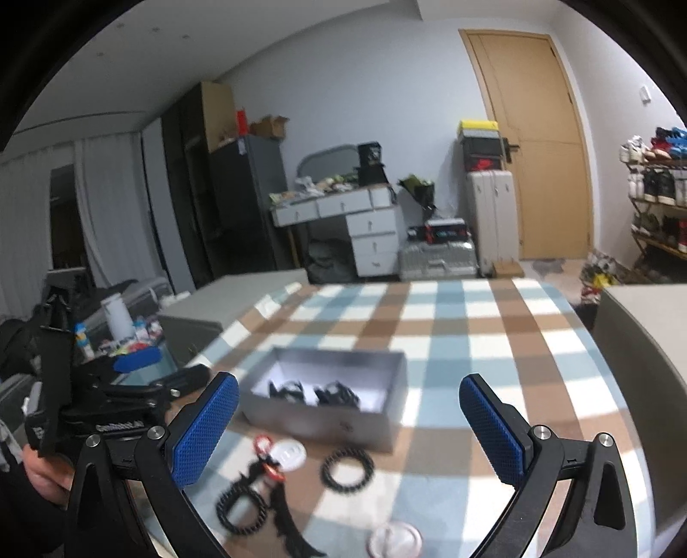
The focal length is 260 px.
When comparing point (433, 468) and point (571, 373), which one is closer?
point (433, 468)

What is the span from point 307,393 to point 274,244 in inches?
76.36

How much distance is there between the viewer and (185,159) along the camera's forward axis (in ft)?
6.803

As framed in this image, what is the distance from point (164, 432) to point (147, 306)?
5.931ft

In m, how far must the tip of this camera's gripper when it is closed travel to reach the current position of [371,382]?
0.202

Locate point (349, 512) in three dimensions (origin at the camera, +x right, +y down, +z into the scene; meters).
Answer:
(-0.001, 0.184, 0.174)

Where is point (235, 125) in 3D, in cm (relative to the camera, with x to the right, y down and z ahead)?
(-117.3, -175.9, 209.6)

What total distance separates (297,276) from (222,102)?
100.98 inches

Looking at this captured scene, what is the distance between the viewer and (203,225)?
2.317m

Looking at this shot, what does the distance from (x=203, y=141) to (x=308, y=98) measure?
1.077 m

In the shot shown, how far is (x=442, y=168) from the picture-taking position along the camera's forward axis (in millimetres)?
1835

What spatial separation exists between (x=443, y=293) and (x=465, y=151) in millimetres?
1574

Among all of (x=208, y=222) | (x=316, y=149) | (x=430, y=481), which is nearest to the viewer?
(x=430, y=481)

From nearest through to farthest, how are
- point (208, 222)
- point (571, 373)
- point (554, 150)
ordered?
point (571, 373) < point (554, 150) < point (208, 222)

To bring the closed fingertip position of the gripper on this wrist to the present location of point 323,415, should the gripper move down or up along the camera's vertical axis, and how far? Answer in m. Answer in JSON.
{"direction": "down", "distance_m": 0.073}

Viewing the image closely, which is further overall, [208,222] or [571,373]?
[208,222]

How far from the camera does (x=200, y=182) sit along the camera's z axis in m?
2.149

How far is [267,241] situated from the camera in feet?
6.712

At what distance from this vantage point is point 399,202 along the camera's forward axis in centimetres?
199.9

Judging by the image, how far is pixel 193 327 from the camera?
598mm

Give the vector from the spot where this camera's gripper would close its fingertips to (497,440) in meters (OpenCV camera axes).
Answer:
(0.048, 0.011, -0.059)

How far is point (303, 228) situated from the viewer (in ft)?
7.649

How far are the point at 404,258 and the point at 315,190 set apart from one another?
0.878 metres

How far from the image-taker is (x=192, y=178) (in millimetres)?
2126

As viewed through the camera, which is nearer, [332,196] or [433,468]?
[433,468]

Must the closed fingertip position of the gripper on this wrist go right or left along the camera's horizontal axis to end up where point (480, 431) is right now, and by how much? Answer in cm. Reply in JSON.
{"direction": "right", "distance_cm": 4.8}

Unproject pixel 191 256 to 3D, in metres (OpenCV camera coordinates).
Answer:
(-1.772, -0.467, 2.544)
